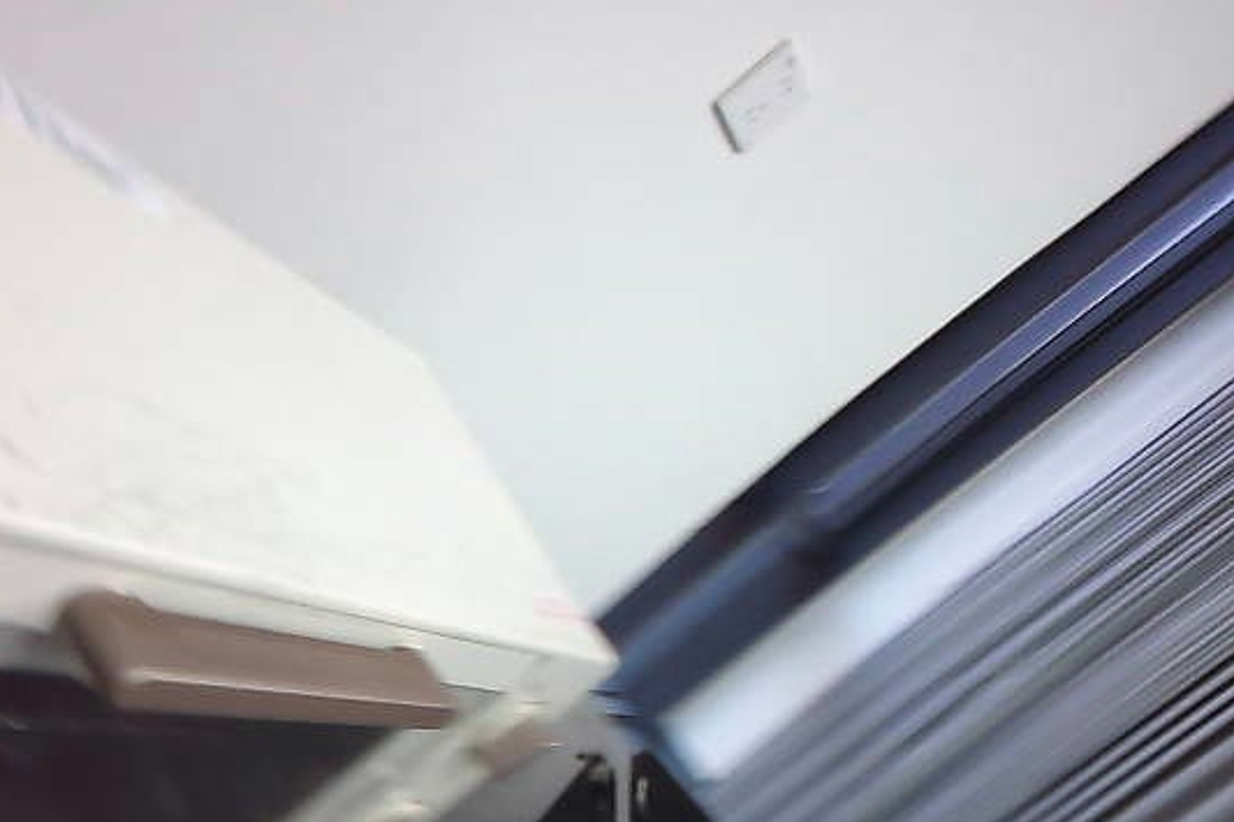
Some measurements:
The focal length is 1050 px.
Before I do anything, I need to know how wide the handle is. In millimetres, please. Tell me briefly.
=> Probably around 25 millimetres.
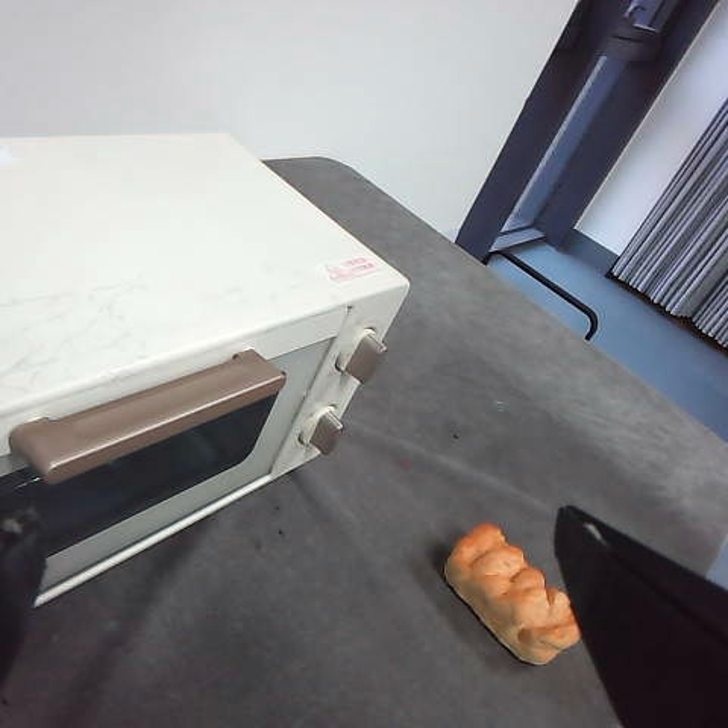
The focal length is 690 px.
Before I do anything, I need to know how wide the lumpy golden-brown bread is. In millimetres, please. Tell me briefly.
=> Probably around 59 millimetres.
